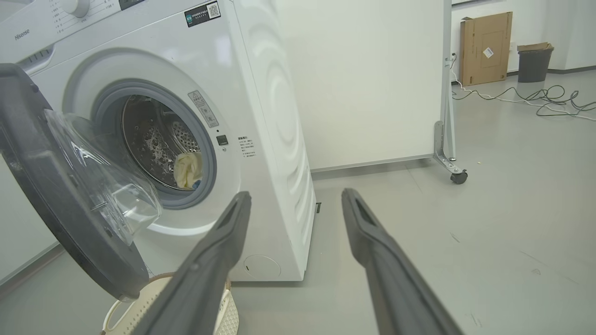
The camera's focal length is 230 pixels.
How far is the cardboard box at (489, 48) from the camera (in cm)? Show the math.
Real size: about 52.8 cm
Edge pixels: (460, 46), (509, 50)
Size in the image = sqrt((509 - 460)^2 + (50 - 46)^2) = 49 px
Distance = focal length * real size / size in the image = 230 * 52.8 / 49 = 247.8 cm
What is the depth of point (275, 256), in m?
0.605
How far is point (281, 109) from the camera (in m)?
0.611
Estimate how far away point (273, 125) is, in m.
0.541
